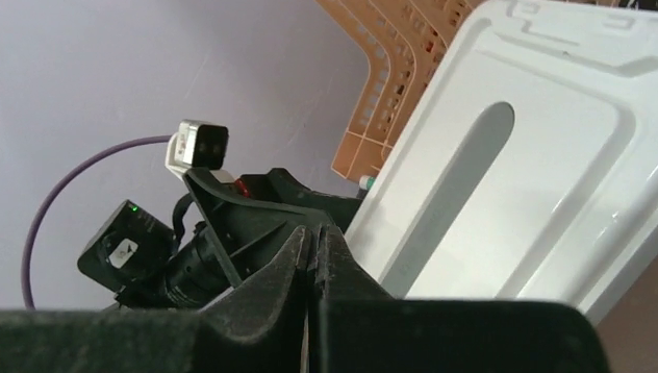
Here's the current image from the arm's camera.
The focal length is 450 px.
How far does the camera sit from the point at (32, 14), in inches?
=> 26.0 in from the camera.
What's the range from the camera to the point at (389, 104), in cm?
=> Looks like 62.7 cm.
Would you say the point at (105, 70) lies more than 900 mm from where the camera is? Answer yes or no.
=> no
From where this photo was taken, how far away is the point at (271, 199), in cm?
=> Maybe 42.0 cm.
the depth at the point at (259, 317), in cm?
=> Somewhere near 7.5 cm.
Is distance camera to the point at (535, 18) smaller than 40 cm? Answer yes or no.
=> yes
